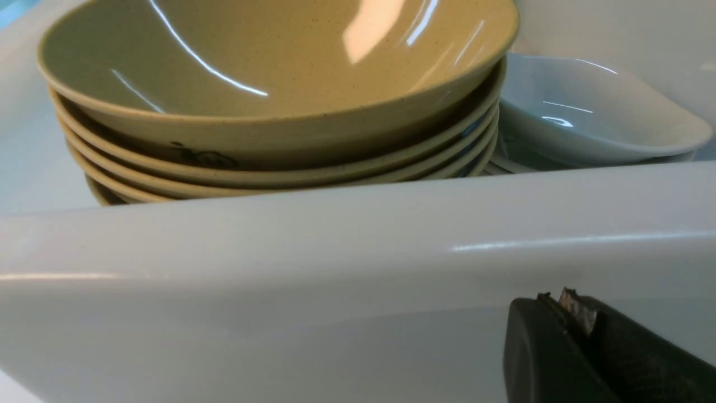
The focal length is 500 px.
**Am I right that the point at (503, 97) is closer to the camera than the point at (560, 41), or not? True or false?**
true

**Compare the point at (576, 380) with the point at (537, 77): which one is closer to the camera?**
point at (576, 380)

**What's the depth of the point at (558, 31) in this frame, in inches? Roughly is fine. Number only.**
18

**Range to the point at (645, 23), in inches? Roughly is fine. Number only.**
14

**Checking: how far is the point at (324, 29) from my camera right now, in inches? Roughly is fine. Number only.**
12

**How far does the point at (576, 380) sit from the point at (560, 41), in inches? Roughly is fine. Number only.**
18

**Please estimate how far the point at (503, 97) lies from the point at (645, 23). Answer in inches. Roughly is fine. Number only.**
5

